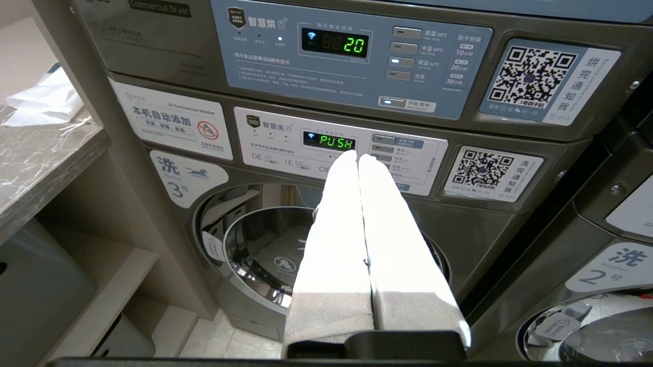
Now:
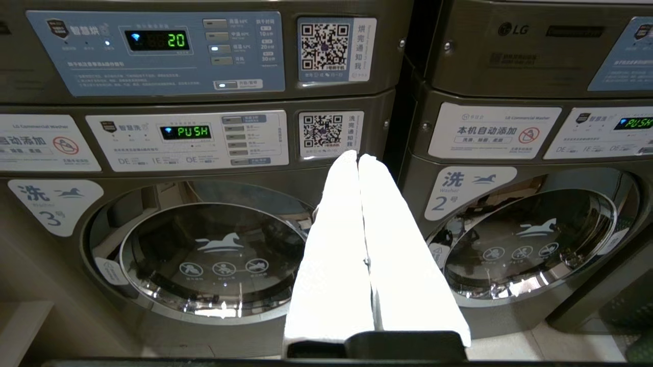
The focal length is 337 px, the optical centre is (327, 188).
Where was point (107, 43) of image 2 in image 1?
[280, 38]
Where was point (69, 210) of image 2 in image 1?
[193, 187]
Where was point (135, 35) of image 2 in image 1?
[312, 34]
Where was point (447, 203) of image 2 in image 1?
[604, 279]
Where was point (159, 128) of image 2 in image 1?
[303, 132]
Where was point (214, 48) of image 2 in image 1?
[395, 60]
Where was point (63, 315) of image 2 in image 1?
[162, 267]
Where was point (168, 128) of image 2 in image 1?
[311, 134]
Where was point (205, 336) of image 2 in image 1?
[277, 322]
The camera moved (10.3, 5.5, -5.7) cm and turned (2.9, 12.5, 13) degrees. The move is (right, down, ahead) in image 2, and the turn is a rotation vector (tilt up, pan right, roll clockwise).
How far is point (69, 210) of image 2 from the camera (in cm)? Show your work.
Match in image 1: (193, 187)
Lens distortion: small
Corrected for the turn = (193, 187) rotated by (-2.9, -12.5, -13) degrees = (104, 248)
Parallax in y = 248 − 210 = 38 px
Pixels from centre = 248 − 188 = 60 px
Depth = (focal length × move down − pixels from centre × move ahead) ÷ parallax = (337 × 5.5 − 60 × (-5.7)) ÷ 38 = (1853.5 − (-342)) ÷ 38 = 2195.5 ÷ 38 = 57.8 cm
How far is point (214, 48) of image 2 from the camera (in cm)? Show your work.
Match in image 1: (395, 60)
Lens distortion: small
Corrected for the turn = (395, 60) rotated by (-2.9, -12.5, -13) degrees = (293, 77)
Parallax in x = 293 − 214 = 79 px
Pixels from centre = 293 − 327 = -34 px
Depth = (focal length × move right − pixels from centre × move ahead) ÷ parallax = (337 × 10.3 − (-34) × (-5.7)) ÷ 79 = (3471.1 − 193.8) ÷ 79 = 3277.3 ÷ 79 = 41.5 cm
